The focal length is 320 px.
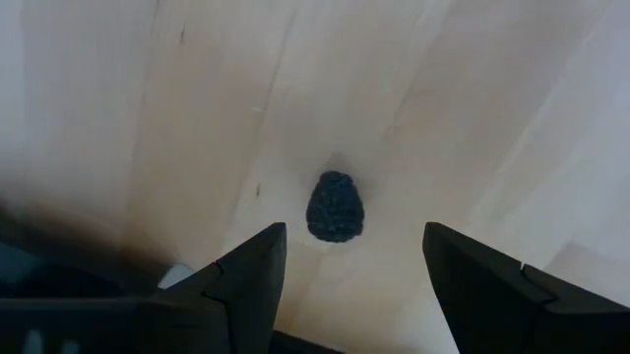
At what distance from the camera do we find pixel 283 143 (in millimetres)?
131

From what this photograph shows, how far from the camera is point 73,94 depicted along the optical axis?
0.419 ft

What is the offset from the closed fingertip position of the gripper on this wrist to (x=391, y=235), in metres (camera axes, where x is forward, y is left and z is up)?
(0.036, -0.023, -0.006)

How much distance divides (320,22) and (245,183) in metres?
0.07

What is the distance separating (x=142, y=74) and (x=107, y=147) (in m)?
0.04

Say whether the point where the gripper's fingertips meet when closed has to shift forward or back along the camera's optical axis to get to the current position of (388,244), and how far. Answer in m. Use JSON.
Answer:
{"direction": "forward", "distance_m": 0.038}

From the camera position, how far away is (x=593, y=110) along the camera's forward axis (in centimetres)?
11.9

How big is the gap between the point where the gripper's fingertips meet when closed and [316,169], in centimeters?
3.7

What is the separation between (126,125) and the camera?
13.2 centimetres

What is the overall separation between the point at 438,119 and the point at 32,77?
161 mm

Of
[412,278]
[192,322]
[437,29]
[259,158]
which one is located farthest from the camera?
[412,278]

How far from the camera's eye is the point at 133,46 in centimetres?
11.9

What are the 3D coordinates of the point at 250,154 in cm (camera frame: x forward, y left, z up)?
(13.4, 2.8, 1.1)

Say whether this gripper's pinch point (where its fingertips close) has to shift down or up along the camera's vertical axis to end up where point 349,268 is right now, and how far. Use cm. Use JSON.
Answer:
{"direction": "down", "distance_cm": 2.4}

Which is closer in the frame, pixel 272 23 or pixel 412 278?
pixel 272 23

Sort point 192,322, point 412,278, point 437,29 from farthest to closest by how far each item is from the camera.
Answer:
point 412,278
point 437,29
point 192,322

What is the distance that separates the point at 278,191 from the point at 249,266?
67 mm

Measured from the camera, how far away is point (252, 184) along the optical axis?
14.0 cm

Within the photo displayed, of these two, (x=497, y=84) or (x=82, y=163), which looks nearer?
(x=497, y=84)

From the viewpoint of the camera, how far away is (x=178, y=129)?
0.13 m

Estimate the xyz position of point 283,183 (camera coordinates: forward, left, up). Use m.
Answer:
(0.139, 0.015, -0.002)

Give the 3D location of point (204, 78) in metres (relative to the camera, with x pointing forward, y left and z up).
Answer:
(0.123, 0.044, 0.039)

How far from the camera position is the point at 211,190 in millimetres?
142

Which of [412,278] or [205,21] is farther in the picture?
[412,278]

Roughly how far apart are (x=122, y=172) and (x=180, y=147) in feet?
0.10

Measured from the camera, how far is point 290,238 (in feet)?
0.49

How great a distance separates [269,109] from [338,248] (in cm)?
7.1
